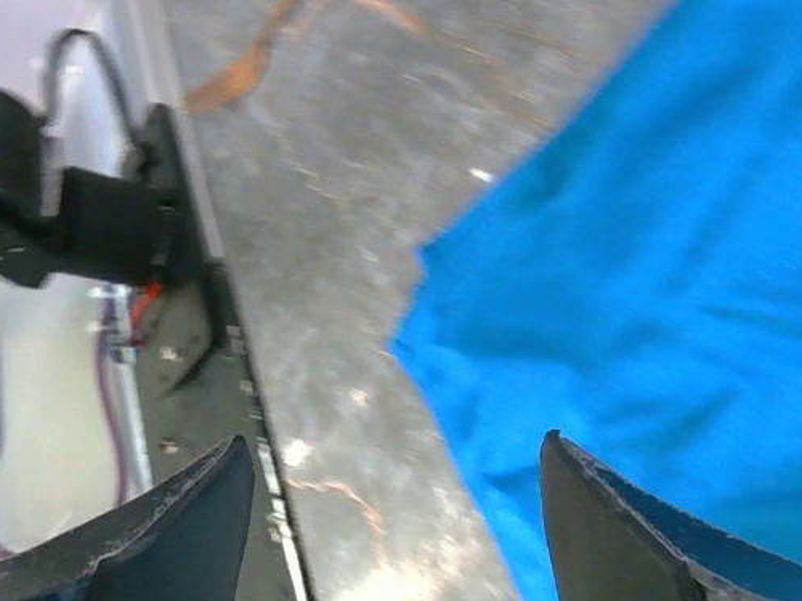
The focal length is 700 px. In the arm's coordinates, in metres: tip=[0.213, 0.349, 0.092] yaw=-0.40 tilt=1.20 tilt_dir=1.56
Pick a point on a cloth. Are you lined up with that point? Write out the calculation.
Cloth: at (757, 290)
Going straight down, the gripper lands at: (598, 460)
Offset right in the picture ≈ 0.050 m
Offset up in the picture ≈ 0.044 m
Picture right, in the arm's axes = (cos(yaw), sin(yaw)) = (cos(-0.40), sin(-0.40)) = (0.921, -0.389)
Picture up, in the arm's axes = (-sin(yaw), cos(yaw)) = (0.389, 0.921)
Move = offset right * picture right + offset up * picture up = 0.050 * (0.921, -0.389) + 0.044 * (0.389, 0.921) = (0.063, 0.021) m
New position = tip + move = (0.213, 0.349) + (0.063, 0.021) = (0.276, 0.370) m
Distance to move = sqrt(0.063^2 + 0.021^2) = 0.066 m
Lined up (within 0.02 m)? 0.066 >= 0.02, so no
